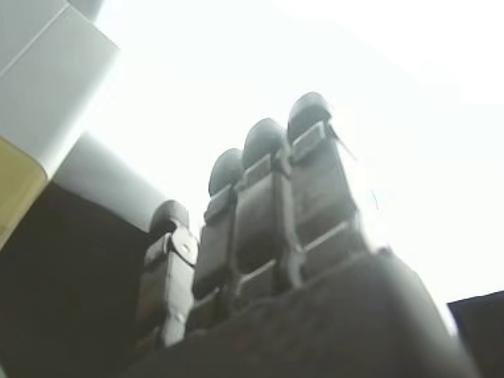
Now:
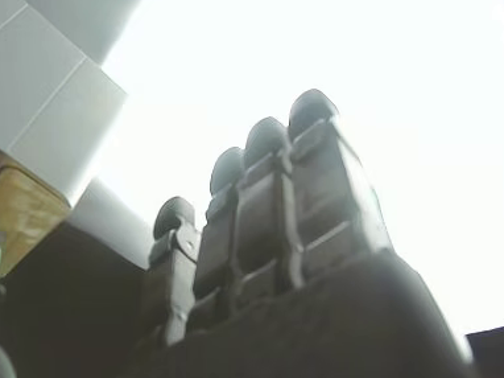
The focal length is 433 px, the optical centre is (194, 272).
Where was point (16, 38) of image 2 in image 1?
out of view
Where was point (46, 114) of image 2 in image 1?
[19, 68]
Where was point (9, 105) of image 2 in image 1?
out of view
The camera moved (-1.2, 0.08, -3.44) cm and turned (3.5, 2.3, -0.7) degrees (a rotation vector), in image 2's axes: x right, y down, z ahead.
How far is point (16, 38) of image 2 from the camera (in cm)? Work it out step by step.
Same point in image 1: out of view, so can't triangulate
Depth by eye: about 29.0 cm
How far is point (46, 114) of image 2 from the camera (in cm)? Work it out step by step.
Same point in image 1: (19, 68)
Lens distortion: small
Corrected for the turn = (19, 68) rotated by (-3.5, -2.3, 0.7) degrees = (6, 94)
Disparity in x = 6 - 46 = -40 px
Pixels from centre = 6 - 194 = -188 px
Depth = (focal length * move right - pixels from centre * move ahead) / disparity = (433 * (-1.2) - (-188) * (-3.44)) / (-40) = (-519.6 - 646.72) / (-40) = -1166.32 / (-40) = 29.2 cm
